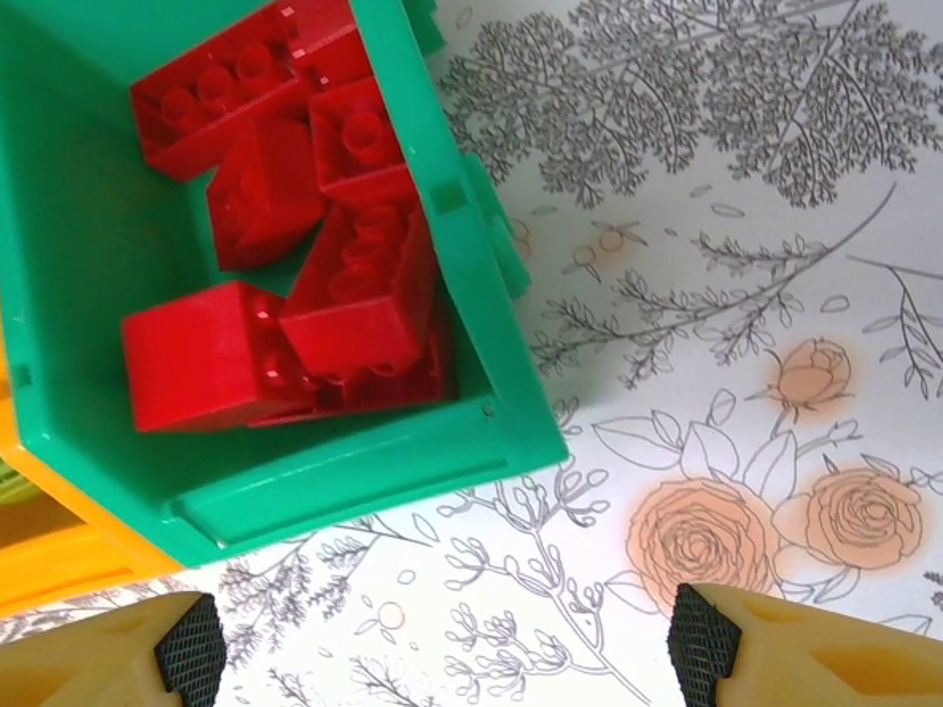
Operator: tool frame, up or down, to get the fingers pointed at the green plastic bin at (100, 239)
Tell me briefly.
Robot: The gripper should go up.
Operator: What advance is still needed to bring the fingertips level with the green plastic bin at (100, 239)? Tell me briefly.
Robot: Roughly 11.6 centimeters ahead of the tips.
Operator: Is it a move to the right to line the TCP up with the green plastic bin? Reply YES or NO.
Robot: NO
